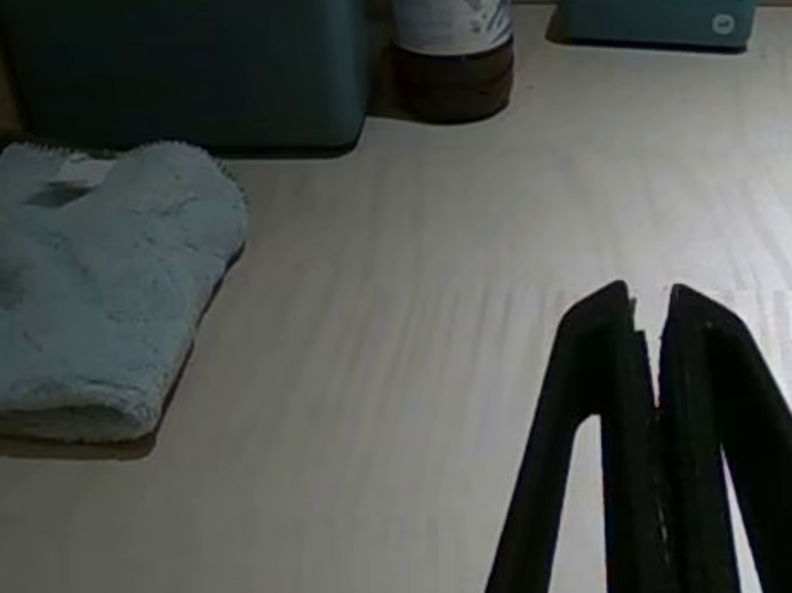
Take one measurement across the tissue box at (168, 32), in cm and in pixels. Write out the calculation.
True size ~ 16.7 cm
Edges: (0, 31), (366, 34)
Apparent size = sqrt((366 - 0)**2 + (34 - 31)**2) = 366 px
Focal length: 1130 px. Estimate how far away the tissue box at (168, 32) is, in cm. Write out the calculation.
Distance = focal length * true size / apparent size = 1130 * 16.7 / 366 = 51.6 cm
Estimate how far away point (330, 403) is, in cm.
40.7
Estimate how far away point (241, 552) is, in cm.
34.9
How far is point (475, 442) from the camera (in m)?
0.39
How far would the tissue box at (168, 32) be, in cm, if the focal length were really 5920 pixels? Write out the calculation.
Distance = focal length * true size / apparent size = 5920 * 16.7 / 366 = 270.1 cm
